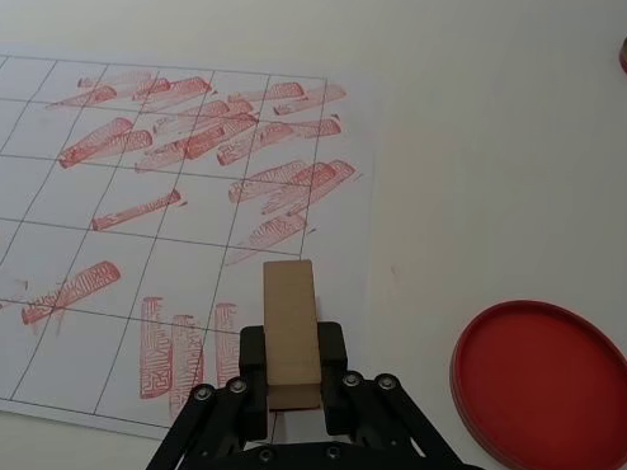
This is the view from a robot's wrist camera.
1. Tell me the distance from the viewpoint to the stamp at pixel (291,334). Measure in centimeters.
16.8 cm
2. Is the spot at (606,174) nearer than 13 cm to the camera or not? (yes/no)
no
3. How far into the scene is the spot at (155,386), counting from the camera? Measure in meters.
0.189 m
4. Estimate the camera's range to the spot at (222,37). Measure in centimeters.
30.1 cm
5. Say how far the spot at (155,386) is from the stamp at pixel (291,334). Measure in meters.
0.062 m
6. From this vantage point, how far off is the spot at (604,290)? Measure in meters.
0.221 m
